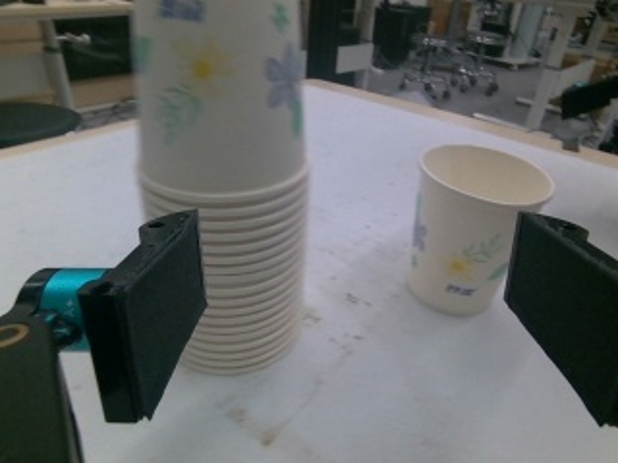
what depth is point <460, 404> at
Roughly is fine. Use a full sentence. The image puts point <460, 404> at a depth of 0.2 meters.
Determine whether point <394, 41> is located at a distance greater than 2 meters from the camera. Yes.
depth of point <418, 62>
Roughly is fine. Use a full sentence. The distance between the camera and point <418, 62> comes out to 4.0 meters.
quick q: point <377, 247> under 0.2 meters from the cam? No.
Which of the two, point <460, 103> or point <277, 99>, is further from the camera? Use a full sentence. Measured from the camera, the farther of point <460, 103> and point <277, 99> is point <460, 103>.
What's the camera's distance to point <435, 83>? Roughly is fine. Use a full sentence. By my estimate, point <435, 83> is 3.3 meters from the camera.
